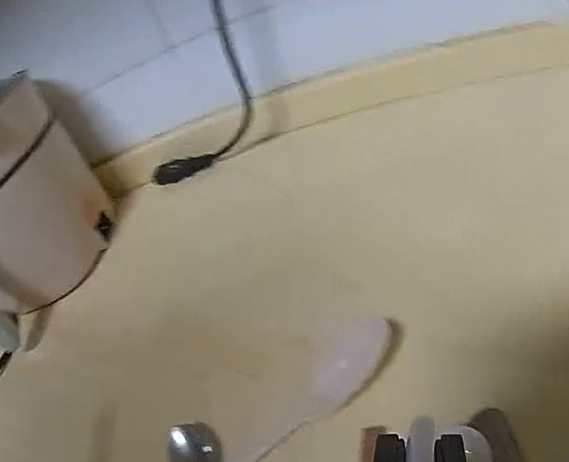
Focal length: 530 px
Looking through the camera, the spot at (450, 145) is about 41.0 centimeters away.
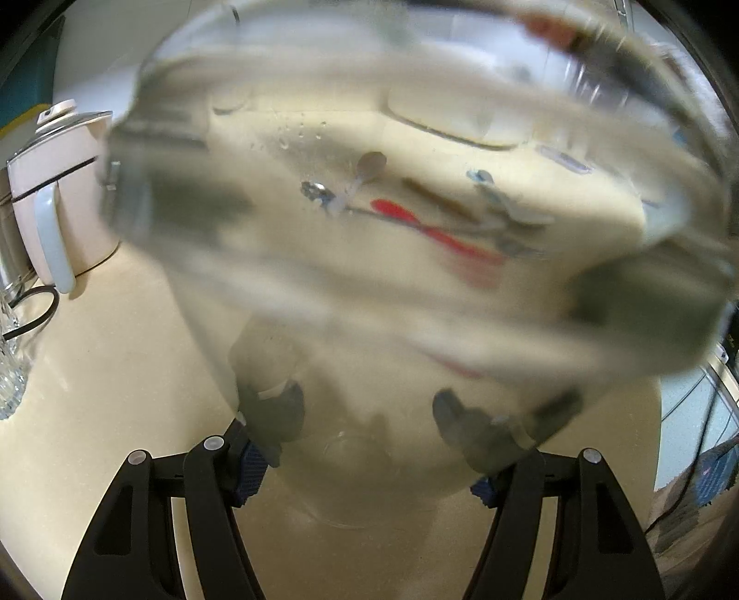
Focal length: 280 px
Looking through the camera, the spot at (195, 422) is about 14.2 centimeters away.
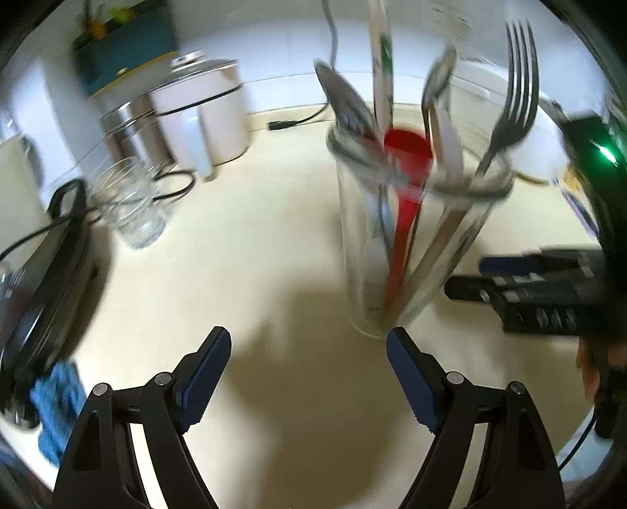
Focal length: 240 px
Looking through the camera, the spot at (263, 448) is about 14.7 centimeters away.
